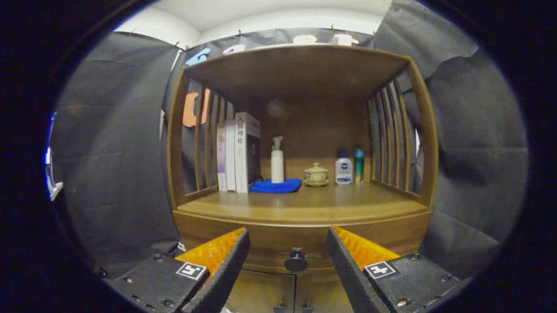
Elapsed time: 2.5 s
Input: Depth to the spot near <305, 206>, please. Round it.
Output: 32cm.
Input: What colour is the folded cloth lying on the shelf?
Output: The cloth is blue.
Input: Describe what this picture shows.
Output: A gripper with two orange-tipped jaws faces a wooden cabinet whose open shelf holds books, bottles, a small lidded pot and a cloth, with dark sheeting hung around it.
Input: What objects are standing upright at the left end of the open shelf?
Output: They are books.
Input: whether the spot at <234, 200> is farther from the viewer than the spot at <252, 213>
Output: Yes.
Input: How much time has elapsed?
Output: 2.5 seconds have elapsed.
